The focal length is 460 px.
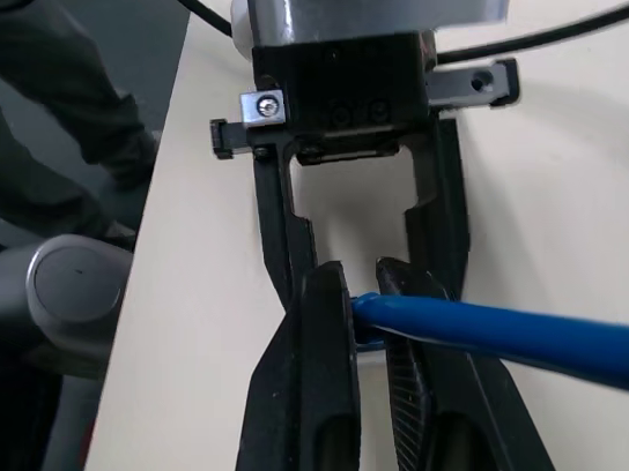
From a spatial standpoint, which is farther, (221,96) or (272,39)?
(221,96)

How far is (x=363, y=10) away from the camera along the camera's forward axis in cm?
8.2

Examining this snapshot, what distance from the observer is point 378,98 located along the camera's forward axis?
119mm

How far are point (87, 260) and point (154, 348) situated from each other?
0.174m

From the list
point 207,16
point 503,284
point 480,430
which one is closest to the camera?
point 480,430

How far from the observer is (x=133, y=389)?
16.4cm

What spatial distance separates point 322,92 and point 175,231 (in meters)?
0.101

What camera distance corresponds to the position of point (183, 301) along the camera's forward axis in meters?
0.177

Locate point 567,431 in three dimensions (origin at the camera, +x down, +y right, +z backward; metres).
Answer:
(0.060, 0.077, -0.138)

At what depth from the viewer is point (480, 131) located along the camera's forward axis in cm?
20.0

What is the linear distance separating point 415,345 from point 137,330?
13.7 centimetres

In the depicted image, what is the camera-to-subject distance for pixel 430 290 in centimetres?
8.1

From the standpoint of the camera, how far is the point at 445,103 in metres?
0.128

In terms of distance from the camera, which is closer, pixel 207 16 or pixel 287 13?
pixel 287 13

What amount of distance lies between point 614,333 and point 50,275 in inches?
12.61

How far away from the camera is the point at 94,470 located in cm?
15.3

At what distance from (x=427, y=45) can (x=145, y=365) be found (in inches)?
5.66

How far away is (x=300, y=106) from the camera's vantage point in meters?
0.122

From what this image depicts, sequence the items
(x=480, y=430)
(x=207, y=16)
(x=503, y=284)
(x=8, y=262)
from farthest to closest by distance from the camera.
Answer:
(x=8, y=262) > (x=207, y=16) > (x=503, y=284) > (x=480, y=430)

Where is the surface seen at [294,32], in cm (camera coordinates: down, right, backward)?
(-3.8, -0.4, -8.6)

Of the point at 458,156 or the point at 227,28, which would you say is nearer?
the point at 458,156

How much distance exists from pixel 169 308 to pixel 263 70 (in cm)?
9.9

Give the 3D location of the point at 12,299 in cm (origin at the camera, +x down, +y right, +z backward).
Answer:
(4.0, -18.8, -28.2)
